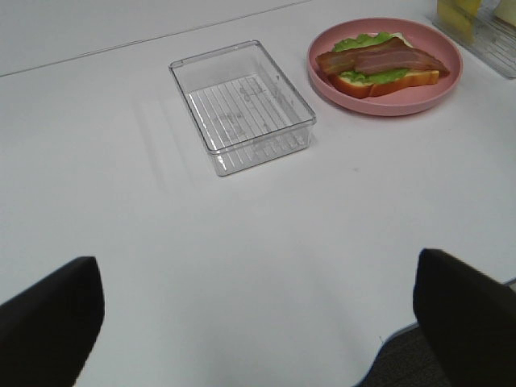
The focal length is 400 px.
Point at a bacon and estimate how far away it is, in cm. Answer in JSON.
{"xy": [405, 56], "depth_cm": 54.7}
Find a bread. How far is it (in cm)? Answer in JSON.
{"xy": [414, 78], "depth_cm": 54.2}
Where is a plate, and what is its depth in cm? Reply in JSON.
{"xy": [411, 100], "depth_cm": 53.7}
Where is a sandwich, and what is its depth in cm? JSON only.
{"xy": [379, 64], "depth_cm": 54.1}
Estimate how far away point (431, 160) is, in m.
0.471
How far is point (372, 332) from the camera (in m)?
0.347
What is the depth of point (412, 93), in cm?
54.4
